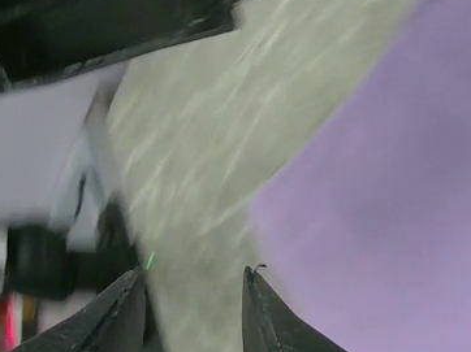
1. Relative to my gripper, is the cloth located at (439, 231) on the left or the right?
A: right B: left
A
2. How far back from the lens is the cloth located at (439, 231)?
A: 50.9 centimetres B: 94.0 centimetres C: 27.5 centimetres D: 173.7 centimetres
C
